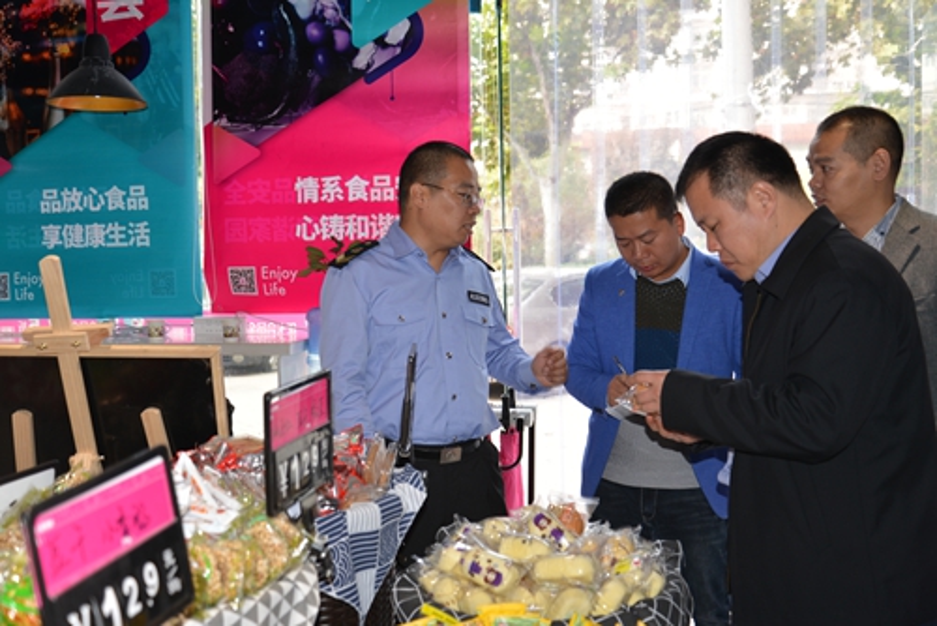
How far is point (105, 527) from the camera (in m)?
0.839
